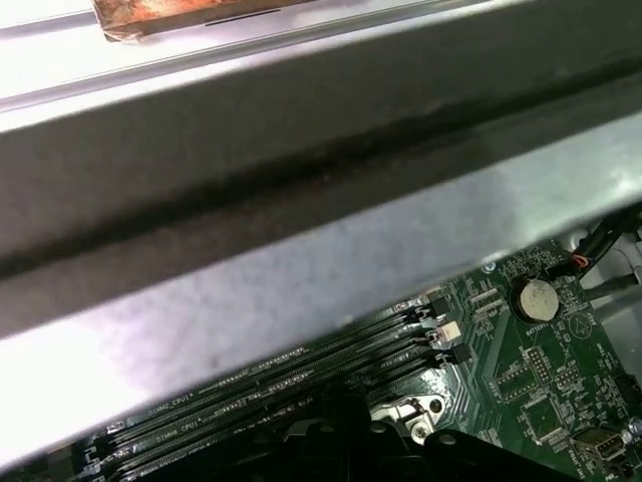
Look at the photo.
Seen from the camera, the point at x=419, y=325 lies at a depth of 6.9 in.
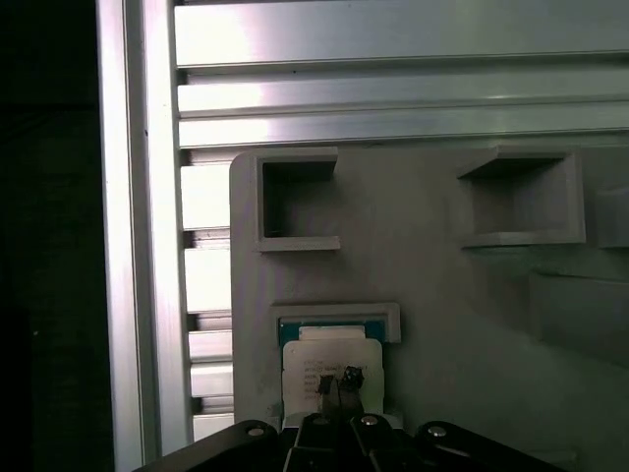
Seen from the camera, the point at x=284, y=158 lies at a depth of 5.7 in.
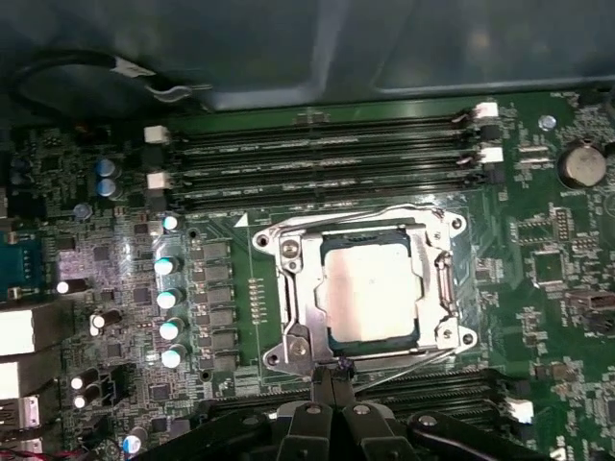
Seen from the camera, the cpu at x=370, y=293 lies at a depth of 6.9 in.
